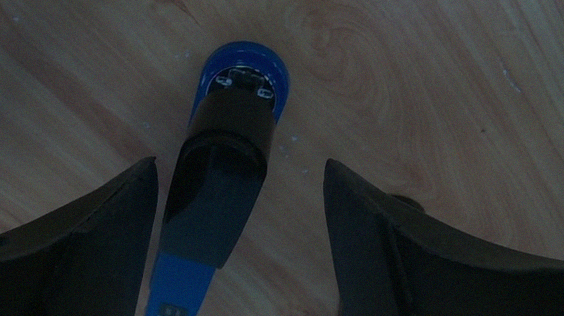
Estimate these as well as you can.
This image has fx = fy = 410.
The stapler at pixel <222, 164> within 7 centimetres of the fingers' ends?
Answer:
yes
